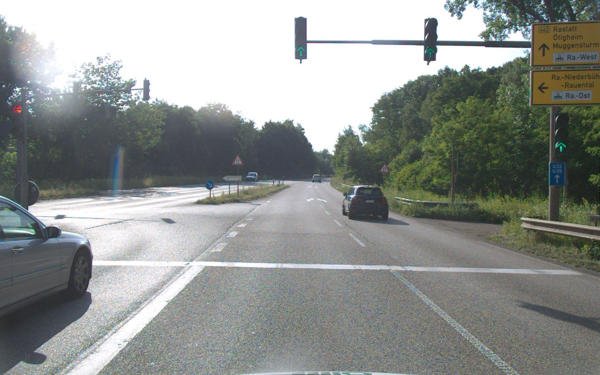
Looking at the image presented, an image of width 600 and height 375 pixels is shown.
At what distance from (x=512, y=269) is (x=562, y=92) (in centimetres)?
705

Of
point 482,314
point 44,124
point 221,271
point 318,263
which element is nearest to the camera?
point 482,314

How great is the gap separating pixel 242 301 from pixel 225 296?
1.23ft

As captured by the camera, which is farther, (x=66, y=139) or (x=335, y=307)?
(x=66, y=139)

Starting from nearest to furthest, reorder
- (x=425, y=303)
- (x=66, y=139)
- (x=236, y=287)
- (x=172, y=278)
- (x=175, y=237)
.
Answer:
(x=425, y=303) → (x=236, y=287) → (x=172, y=278) → (x=175, y=237) → (x=66, y=139)

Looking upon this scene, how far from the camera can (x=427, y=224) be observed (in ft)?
65.7

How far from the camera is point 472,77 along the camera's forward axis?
72.8m

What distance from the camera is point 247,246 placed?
11938 millimetres

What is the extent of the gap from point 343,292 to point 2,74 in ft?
143

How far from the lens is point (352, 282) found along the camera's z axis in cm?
794

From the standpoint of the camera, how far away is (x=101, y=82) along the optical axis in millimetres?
54922

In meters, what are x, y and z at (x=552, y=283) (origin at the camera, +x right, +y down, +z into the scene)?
(4.02, 1.54, 8.21)

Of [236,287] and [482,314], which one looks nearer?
[482,314]

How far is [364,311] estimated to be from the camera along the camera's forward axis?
20.0 ft

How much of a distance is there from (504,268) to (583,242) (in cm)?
374

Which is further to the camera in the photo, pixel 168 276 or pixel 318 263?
pixel 318 263

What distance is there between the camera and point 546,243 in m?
13.1

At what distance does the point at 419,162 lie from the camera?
192 ft

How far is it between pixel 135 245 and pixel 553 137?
29863mm

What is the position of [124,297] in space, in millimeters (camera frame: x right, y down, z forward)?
(-2389, 1436, 6700)

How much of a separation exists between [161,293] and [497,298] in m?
4.64

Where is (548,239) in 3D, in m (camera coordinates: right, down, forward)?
(6.53, 1.41, 13.50)

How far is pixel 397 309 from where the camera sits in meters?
6.20
